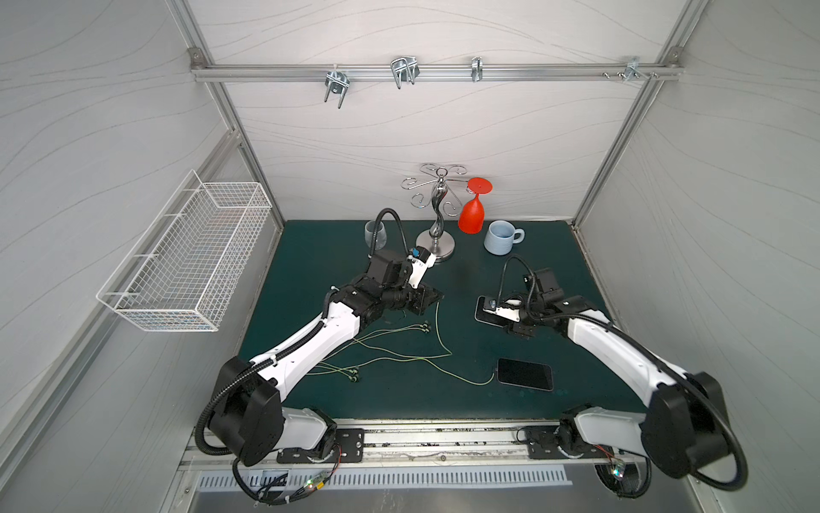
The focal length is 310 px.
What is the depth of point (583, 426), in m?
0.64
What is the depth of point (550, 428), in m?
0.77
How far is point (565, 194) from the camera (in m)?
1.18
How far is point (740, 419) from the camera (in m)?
0.66
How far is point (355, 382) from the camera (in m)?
0.85
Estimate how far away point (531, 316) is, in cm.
72.5
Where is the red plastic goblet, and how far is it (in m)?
(471, 220), 0.998 m
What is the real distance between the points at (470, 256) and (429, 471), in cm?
66.8
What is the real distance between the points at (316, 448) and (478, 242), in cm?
81.3
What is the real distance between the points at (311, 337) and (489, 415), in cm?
54.6
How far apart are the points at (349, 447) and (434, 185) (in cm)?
73.2
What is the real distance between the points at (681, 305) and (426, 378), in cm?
68.4
